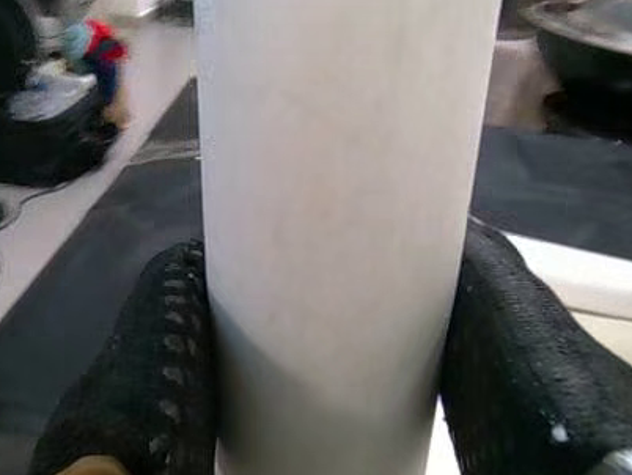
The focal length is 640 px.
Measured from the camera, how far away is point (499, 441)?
66 millimetres

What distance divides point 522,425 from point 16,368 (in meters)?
0.311

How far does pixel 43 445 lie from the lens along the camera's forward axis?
60mm

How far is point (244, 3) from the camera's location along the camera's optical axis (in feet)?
0.208

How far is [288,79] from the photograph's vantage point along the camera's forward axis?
0.063 m

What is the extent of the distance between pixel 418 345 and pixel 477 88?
0.098 feet

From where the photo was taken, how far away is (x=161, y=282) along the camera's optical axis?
0.079 meters

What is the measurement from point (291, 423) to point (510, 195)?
0.529m

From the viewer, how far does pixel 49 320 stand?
1.158 ft

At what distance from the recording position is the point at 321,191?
0.216 feet

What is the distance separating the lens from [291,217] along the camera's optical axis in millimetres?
67

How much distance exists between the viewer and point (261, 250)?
0.070 metres

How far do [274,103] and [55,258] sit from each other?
390 mm

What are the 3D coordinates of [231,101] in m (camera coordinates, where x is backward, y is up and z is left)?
(-0.068, 0.015, 0.009)

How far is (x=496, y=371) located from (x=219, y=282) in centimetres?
3.3

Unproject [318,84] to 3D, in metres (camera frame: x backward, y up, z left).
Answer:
(-0.063, 0.015, 0.000)

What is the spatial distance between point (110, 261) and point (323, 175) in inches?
14.57

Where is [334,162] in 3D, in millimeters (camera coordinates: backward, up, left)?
(-65, 8, -2)
